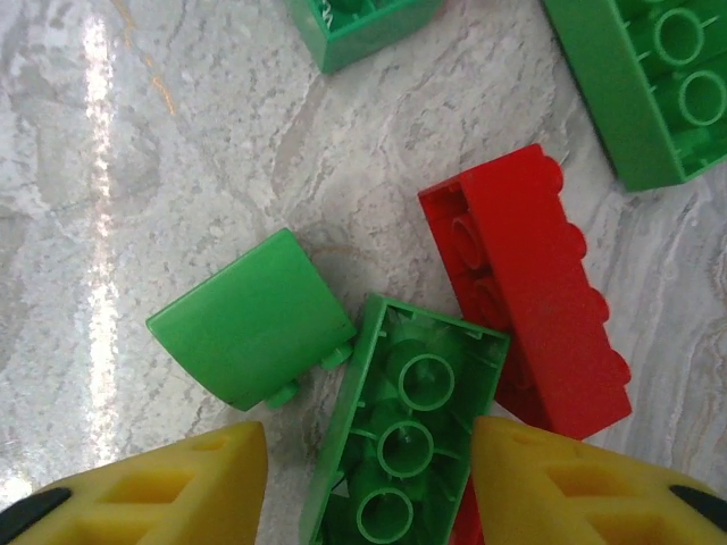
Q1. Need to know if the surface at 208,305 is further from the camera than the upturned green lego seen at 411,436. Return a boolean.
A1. False

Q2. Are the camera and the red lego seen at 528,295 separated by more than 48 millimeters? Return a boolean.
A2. True

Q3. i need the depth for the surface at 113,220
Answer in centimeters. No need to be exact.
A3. About 11 centimeters.

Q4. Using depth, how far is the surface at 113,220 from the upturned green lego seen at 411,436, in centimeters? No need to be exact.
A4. They're about 9 centimeters apart.

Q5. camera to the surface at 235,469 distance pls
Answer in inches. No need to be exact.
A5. Estimated at 3 inches.

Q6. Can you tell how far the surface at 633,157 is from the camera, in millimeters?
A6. 118 millimeters or so.

